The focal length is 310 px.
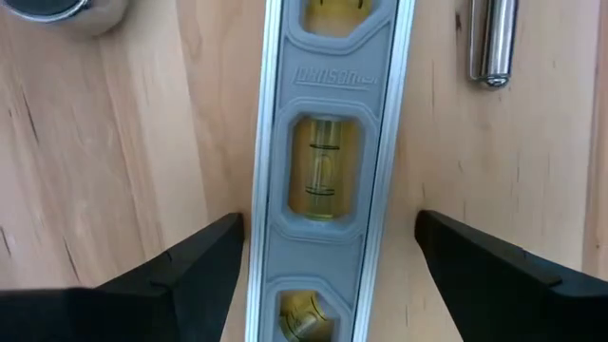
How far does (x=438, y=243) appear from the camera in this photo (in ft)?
0.289

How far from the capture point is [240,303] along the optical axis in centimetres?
10.4

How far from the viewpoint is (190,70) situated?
8.8 centimetres

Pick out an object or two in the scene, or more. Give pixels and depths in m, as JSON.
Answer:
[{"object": "metal rod", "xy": [494, 43], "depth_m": 0.082}, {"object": "blue-grey level", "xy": [328, 171], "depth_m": 0.088}]

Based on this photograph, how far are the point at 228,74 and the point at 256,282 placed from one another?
6.1 cm

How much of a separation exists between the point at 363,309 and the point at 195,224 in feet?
0.190

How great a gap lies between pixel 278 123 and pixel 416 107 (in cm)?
4.0

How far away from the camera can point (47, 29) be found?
0.285ft

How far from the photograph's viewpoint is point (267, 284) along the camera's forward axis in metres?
0.090

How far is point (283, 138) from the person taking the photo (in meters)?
0.083

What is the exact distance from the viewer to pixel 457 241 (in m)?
0.081

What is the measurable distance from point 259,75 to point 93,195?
0.065 m

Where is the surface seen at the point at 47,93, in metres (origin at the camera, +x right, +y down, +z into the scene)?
(-0.077, -0.024, 0.091)

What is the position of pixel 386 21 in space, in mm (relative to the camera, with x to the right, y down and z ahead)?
(20, -39, 77)

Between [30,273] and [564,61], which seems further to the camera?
[30,273]

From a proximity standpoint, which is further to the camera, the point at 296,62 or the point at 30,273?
the point at 30,273

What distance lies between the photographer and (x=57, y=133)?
0.306 ft
